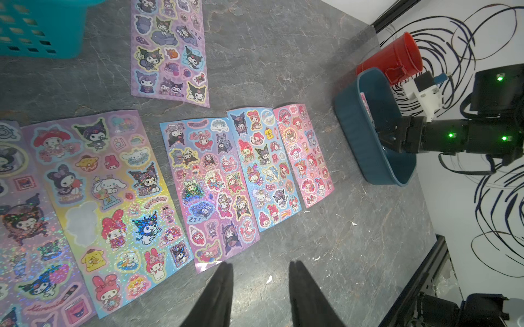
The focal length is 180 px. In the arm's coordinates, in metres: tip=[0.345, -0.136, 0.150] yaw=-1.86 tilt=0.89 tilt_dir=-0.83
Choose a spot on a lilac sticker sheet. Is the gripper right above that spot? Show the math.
Lilac sticker sheet: pixel (168, 45)
Going straight down, the gripper lands at: (193, 241)
Error right in the picture ≈ -0.053 m
Error up in the picture ≈ 0.225 m
Picture right, in the arm's axes = (cos(yaw), sin(yaw)) = (cos(-1.86), sin(-1.86)) = (-0.285, -0.958)
Picture up, in the arm's axes = (-sin(yaw), cos(yaw)) = (0.958, -0.285)
Move = error right * picture right + error up * picture up = -0.053 * (-0.285, -0.958) + 0.225 * (0.958, -0.285) = (0.231, -0.013) m
New position = tip + move = (0.345, -0.136) + (0.231, -0.013) = (0.576, -0.149) m
Distance to move = sqrt(0.231^2 + (-0.013)^2) = 0.231 m
Lined up (within 0.02 m)? 0.231 >= 0.02, so no
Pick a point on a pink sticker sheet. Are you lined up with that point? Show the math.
Pink sticker sheet: pixel (295, 126)
Going straight down, the gripper lands at: (193, 241)
Error right in the picture ≈ 0.158 m
Error up in the picture ≈ 0.171 m
Picture right, in the arm's axes = (cos(yaw), sin(yaw)) = (cos(-1.86), sin(-1.86)) = (-0.285, -0.958)
Picture up, in the arm's axes = (-sin(yaw), cos(yaw)) = (0.958, -0.285)
Move = error right * picture right + error up * picture up = 0.158 * (-0.285, -0.958) + 0.171 * (0.958, -0.285) = (0.119, -0.200) m
New position = tip + move = (0.345, -0.136) + (0.119, -0.200) = (0.464, -0.336) m
Distance to move = sqrt(0.119^2 + (-0.200)^2) = 0.233 m
Lined up (within 0.02 m)? 0.233 >= 0.02, so no
